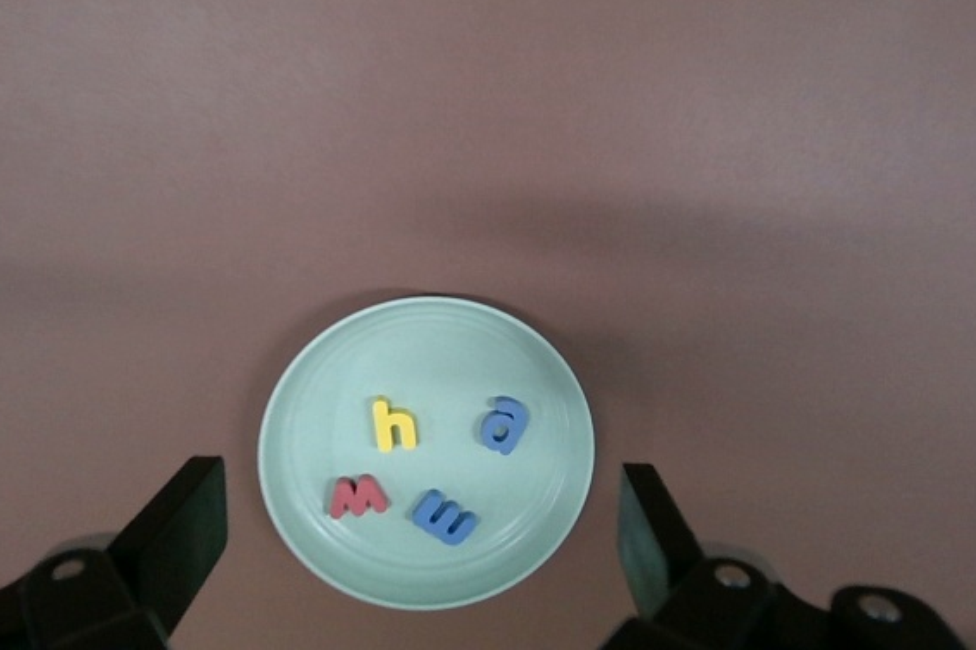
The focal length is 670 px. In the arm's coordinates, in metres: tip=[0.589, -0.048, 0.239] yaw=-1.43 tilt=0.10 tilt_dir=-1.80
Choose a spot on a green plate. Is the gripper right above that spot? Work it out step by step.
Green plate: at (438, 356)
Going straight down, the gripper lands at: (413, 303)
Offset right in the picture ≈ 0.014 m
Offset up in the picture ≈ -0.036 m
Picture right, in the arm's axes = (cos(yaw), sin(yaw)) = (cos(-1.43), sin(-1.43)) = (0.140, -0.990)
Picture up, in the arm's axes = (-sin(yaw), cos(yaw)) = (0.990, 0.140)
Move = offset right × picture right + offset up × picture up = 0.014 × (0.140, -0.990) + (-0.036) × (0.990, 0.140) = (-0.034, -0.019) m
Goal = tip + move = (0.589, -0.048) + (-0.034, -0.019) = (0.555, -0.067) m
Length of the move = √((-0.034)² + (-0.019)²) = 0.039 m
Lined up (within 0.02 m)? 0.039 ≥ 0.02, so no
